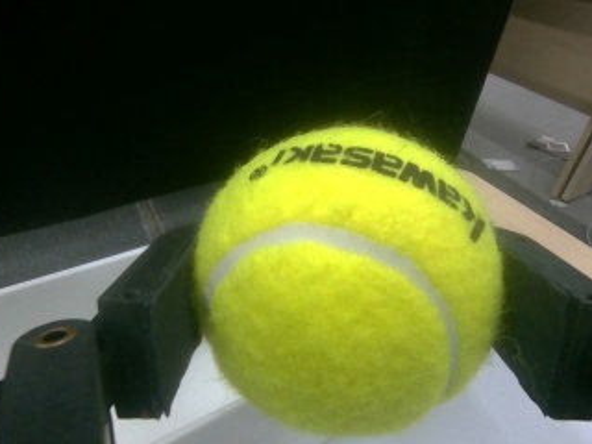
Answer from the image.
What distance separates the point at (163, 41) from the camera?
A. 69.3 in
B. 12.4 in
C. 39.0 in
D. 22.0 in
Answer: C.
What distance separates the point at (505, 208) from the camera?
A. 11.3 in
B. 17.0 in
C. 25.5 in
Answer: B.
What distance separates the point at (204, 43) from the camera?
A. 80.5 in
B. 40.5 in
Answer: B.
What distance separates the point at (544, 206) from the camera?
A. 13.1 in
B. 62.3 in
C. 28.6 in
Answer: B.
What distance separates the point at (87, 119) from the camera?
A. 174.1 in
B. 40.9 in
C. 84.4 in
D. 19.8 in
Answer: B.
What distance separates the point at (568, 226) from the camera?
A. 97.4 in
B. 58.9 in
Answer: B.
